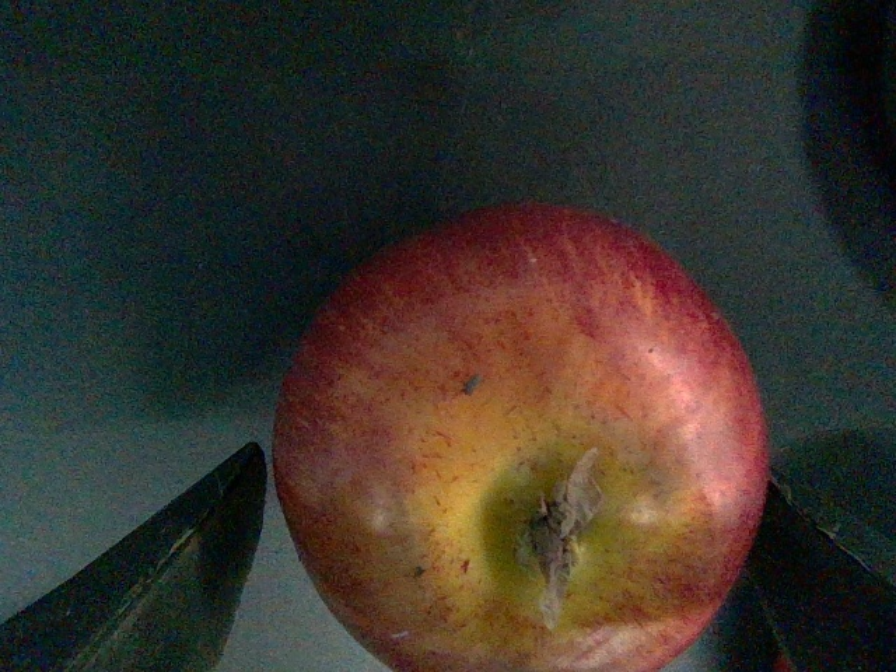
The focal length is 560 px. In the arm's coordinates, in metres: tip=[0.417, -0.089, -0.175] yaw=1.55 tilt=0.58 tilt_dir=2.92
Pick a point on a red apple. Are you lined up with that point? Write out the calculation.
Red apple: at (518, 422)
Spot straight below the gripper: (492, 467)
Offset right in the image ~ -0.005 m (as if seen from straight overhead; perspective puts the point's pixel right of the landing spot)
Offset up in the image ~ 0.012 m
Image right, in the arm's axes = (cos(yaw), sin(yaw)) = (cos(1.55), sin(1.55)) = (0.021, 1.000)
Image up, in the arm's axes = (-sin(yaw), cos(yaw)) = (-1.000, 0.021)
Move = offset right * image right + offset up * image up = -0.005 * (0.021, 1.000) + 0.012 * (-1.000, 0.021) = (-0.012, -0.005) m
Goal = tip + move = (0.417, -0.089) + (-0.012, -0.005) = (0.405, -0.094) m
Length of the move = sqrt((-0.012)**2 + (-0.005)**2) = 0.013 m
Lined up (within 0.02 m)? 0.013 < 0.02, so yes
